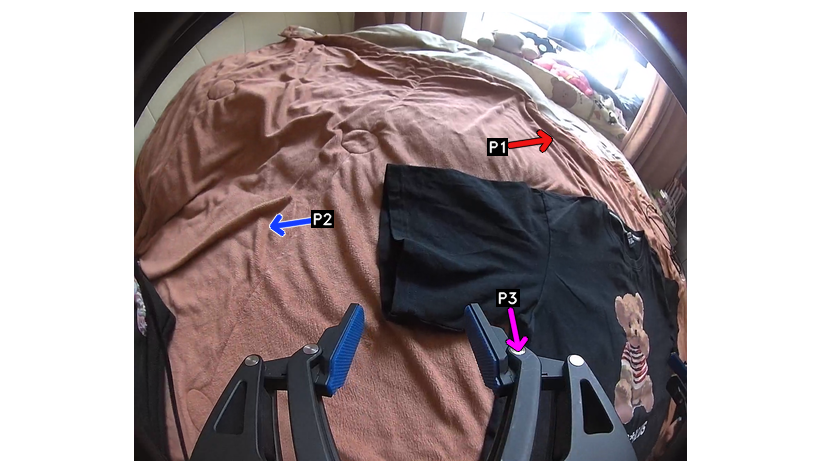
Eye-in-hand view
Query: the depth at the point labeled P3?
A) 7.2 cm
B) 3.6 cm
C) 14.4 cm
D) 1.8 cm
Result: A
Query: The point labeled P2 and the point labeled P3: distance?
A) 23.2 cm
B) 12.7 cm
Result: A
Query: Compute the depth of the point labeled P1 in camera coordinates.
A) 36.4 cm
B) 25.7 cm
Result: A
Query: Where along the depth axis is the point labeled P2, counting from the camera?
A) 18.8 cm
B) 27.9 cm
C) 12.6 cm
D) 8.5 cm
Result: A
